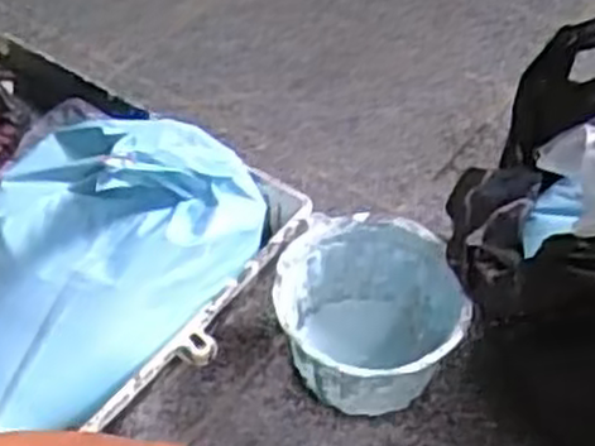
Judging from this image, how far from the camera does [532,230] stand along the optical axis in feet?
2.23

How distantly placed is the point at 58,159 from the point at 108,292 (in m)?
0.12

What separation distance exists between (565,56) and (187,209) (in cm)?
28.0

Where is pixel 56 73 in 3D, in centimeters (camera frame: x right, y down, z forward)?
(-20.6, -12.7, 81.0)

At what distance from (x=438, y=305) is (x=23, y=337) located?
279 mm

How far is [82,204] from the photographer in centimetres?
67.5

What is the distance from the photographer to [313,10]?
0.99 m

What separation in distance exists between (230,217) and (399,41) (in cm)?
36.6

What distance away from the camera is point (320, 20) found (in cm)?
97.9

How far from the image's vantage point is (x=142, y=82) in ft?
2.90

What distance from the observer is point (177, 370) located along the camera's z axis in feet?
2.21

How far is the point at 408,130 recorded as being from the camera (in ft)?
2.84

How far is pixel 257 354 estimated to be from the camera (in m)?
0.69

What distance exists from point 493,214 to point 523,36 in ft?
1.22

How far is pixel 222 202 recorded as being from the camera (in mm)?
671

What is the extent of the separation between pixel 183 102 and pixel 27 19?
0.695 ft

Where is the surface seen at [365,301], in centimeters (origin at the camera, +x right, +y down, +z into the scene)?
(4.8, 5.7, 71.4)

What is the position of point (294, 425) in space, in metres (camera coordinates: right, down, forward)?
(-0.003, 0.137, 0.658)
